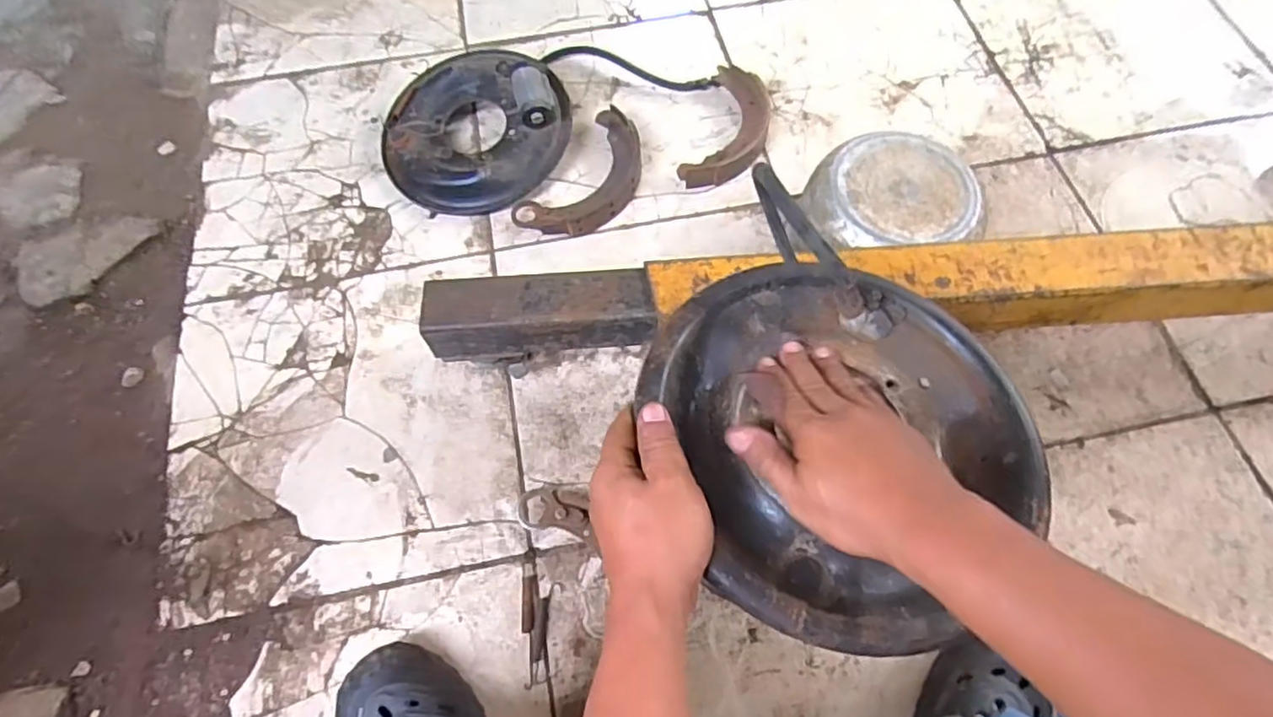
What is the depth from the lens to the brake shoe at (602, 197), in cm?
90.7
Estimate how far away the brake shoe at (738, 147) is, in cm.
93.9
